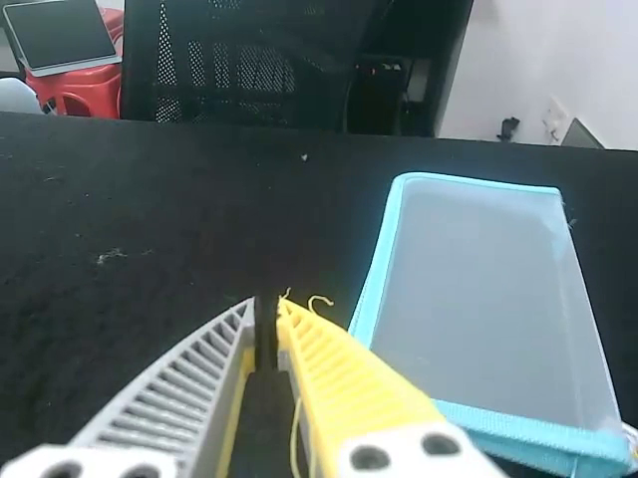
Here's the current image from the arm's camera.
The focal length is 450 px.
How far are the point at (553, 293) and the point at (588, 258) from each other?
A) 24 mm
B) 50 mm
B
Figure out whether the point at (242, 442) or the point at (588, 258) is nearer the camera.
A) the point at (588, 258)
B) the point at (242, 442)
B
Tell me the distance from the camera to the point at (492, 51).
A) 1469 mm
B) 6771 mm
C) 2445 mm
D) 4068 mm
A
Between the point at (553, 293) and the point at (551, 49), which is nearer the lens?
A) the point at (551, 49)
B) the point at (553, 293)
B
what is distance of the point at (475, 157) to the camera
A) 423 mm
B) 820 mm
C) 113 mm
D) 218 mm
A
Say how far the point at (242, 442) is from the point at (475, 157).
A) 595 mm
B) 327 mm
B
